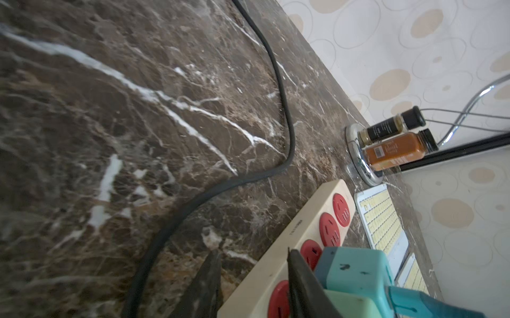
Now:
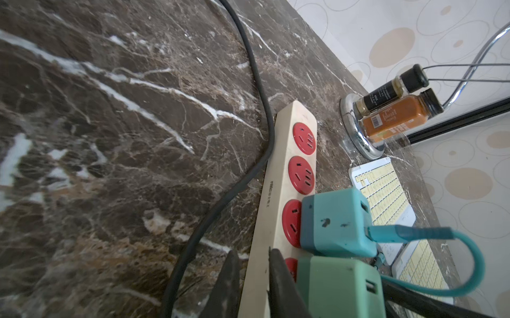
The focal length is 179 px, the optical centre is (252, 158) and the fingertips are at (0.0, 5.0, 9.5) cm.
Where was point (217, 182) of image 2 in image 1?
[255, 203]
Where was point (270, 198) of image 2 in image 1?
[295, 230]
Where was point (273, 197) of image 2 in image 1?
[298, 230]
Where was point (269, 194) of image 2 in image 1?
[295, 227]
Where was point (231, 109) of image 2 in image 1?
[263, 135]
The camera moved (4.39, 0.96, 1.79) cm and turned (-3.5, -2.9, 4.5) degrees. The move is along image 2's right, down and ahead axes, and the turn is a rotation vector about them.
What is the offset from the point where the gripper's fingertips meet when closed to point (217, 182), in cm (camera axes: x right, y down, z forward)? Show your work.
Match in image 1: (255, 203)
Lens distortion: small
Without the rotation = (255, 203) rotated by (3.5, 2.9, -4.5) degrees = (267, 191)
Parallax in x = 267 - 217 = 50 px
Pixels from centre = 267 - 252 = 15 px
Depth = (focal length × move right - pixels from centre × move ahead) / parallax = (179 × 4.39 - 15 × 1.79) / 50 = (785.81 - 26.85) / 50 = 758.96 / 50 = 15.2 cm
Right of the camera = (x - centre x) × depth / focal length = (217 - 252) × 15.2 / 179 = -3.0 cm
Down from the camera = (y - centre y) × depth / focal length = (182 - 158) × 15.2 / 179 = 2.0 cm
From the fingertips = (right, down, depth) - fingertips = (-3.0, 2.0, 15.2) - (0.0, 5.0, 9.5) = (-3.0, -3.0, 5.7) cm
Is that point where the fingertips would close? no
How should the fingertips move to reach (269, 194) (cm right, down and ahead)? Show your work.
Match in image 1: (295, 227)
Lens distortion: small
Without the rotation = (295, 227) rotated by (3.5, 2.9, -4.5) degrees = (309, 212)
Parallax in x = 309 - 269 = 40 px
Pixels from centre = 309 - 252 = 57 px
Depth = (focal length × move right - pixels from centre × move ahead) / parallax = (179 × 4.39 - 57 × 1.79) / 40 = (785.81 - 102.03) / 40 = 683.78 / 40 = 17.1 cm
Right of the camera ≈ 1.6 cm
Down from the camera ≈ 3.2 cm
From the fingertips = (right, down, depth) - fingertips = (1.6, 3.2, 17.1) - (0.0, 5.0, 9.5) = (1.6, -1.8, 7.6) cm
Is that point where the fingertips would close? no
